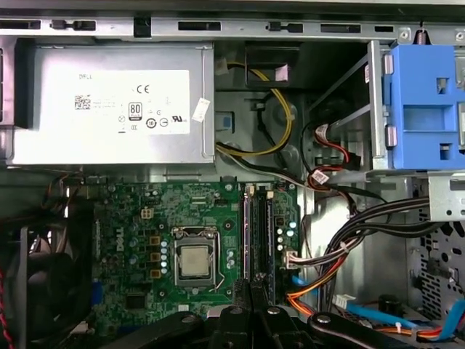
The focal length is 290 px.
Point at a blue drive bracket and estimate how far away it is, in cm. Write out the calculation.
Location: (429, 102)
Edge pixels: (425, 45), (425, 169)
Size in the image = 169 − 45 = 124 px
Physical size ≈ 8.1 cm
Distance from the camera = focal length × physical size ÷ size in the image = 290 × 8.1 ÷ 124 = 18.9 cm
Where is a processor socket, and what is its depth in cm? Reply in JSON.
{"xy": [195, 259], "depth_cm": 31.9}
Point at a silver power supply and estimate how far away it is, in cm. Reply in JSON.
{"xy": [109, 108], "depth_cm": 18.7}
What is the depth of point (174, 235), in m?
0.32
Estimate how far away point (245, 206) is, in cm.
32.2
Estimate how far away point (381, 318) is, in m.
0.28
